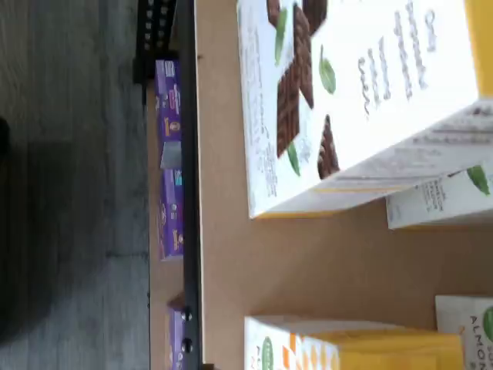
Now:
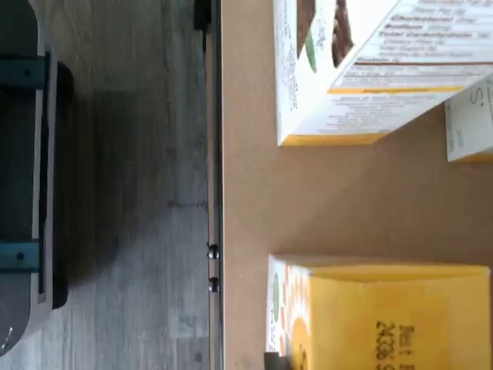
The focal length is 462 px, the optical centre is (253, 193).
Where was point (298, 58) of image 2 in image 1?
[278, 157]
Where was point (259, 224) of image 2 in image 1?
[235, 289]
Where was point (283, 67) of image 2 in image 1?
[258, 157]
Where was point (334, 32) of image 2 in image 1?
[320, 155]
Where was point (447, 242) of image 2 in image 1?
[391, 298]
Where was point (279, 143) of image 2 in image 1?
[251, 216]
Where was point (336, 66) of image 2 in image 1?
[321, 178]
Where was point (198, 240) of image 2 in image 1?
[137, 290]
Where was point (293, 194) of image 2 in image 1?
[265, 261]
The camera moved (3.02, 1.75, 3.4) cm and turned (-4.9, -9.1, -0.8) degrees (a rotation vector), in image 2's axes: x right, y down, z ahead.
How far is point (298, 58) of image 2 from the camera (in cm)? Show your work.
Same point in image 1: (278, 157)
Lens distortion: small
Corrected for the turn = (278, 157) rotated by (4.9, 9.1, 0.8) degrees = (354, 116)
Parallax in y = 116 − 58 = 58 px
Pixels from centre = 116 − 193 = -77 px
Depth = (focal length × move down − pixels from centre × move ahead) / parallax = (462 × 1.75 − (-77) × 3.4) / 58 = (808.5 − (-261.8)) / 58 = 1070.3 / 58 = 18.5 cm
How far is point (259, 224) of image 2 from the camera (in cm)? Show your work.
Same point in image 1: (235, 289)
Lens distortion: small
Corrected for the turn = (235, 289) rotated by (4.9, 9.1, 0.8) degrees = (307, 249)
Parallax in x = 307 − 259 = 48 px
Pixels from centre = 307 − 253 = 54 px
Depth = (focal length × move right − pixels from centre × move ahead) / parallax = (462 × 3.02 − 54 × 3.4) / 48 = (1395.24 − 183.6) / 48 = 1211.64 / 48 = 25.2 cm
